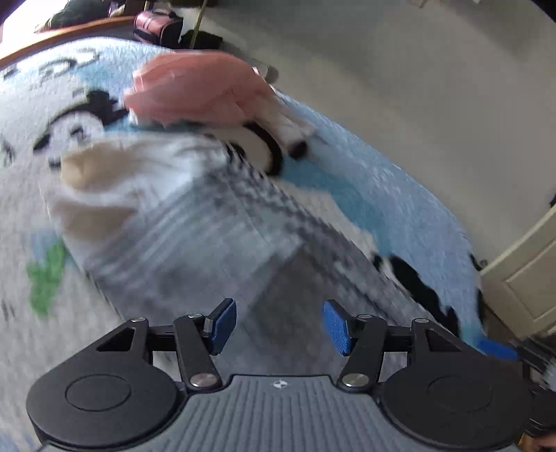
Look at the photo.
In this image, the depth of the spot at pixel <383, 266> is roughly 11.8 in.
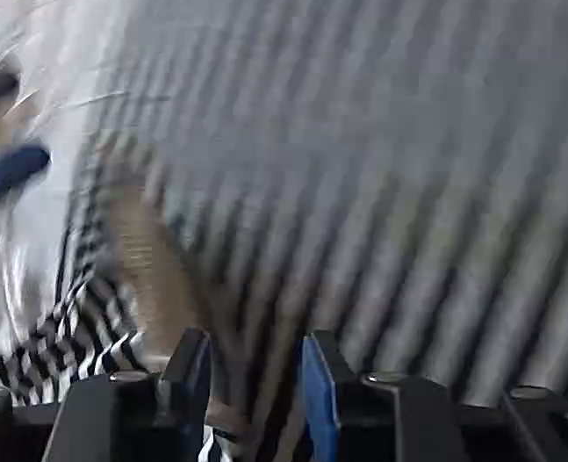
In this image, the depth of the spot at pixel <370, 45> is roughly 7.4 in.
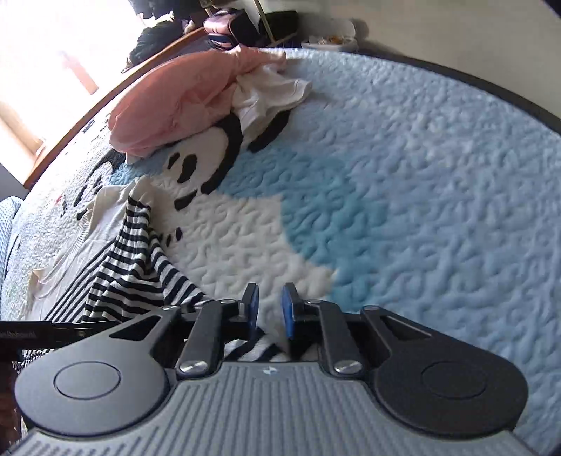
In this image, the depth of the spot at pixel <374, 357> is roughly 2.7 in.
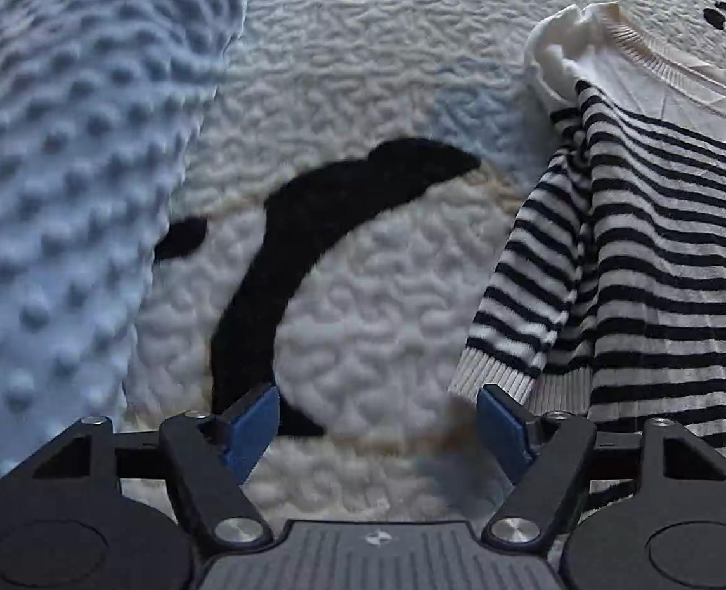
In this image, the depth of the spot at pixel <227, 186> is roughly 8.6 in.
